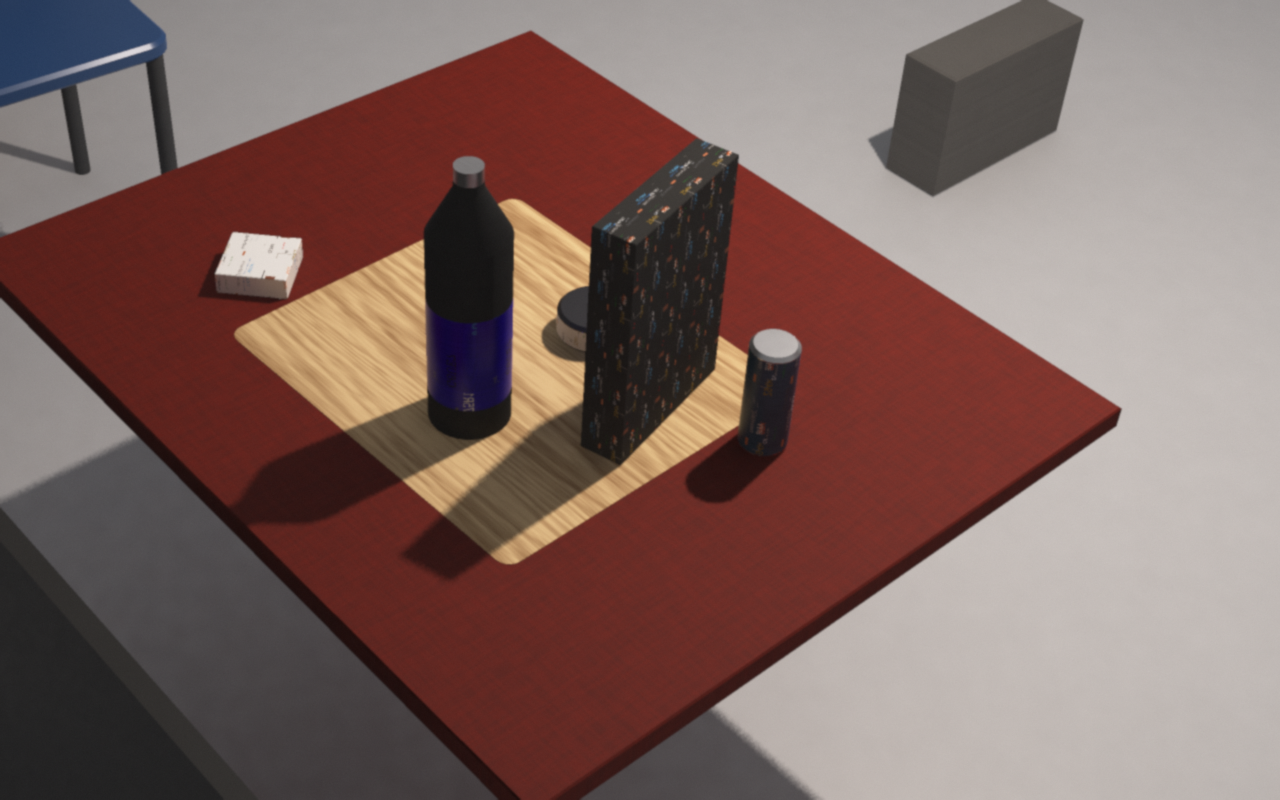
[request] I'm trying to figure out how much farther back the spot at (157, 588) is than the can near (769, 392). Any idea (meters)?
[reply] About 0.74 meters
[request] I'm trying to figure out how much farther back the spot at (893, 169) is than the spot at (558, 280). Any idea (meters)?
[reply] About 1.38 meters
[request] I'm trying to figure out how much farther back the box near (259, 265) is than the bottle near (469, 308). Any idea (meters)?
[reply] About 0.27 meters
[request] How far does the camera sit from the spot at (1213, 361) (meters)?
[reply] About 3.11 meters
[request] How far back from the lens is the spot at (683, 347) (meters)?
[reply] About 1.89 meters
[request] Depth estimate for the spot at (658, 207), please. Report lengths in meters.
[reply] About 1.74 meters
